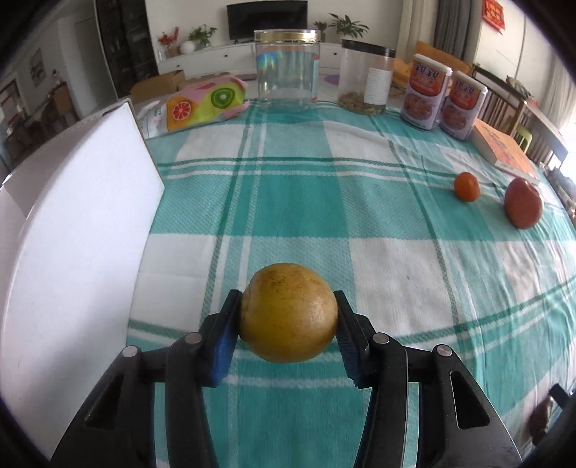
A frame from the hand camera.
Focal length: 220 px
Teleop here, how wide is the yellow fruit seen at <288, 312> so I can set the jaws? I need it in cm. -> approx. 4.4 centimeters
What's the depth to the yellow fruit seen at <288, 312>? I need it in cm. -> approx. 8.6 centimeters
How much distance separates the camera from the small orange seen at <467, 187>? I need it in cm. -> approx. 17.6 centimeters
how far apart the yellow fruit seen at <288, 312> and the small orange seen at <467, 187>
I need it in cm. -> approx. 23.1 centimeters
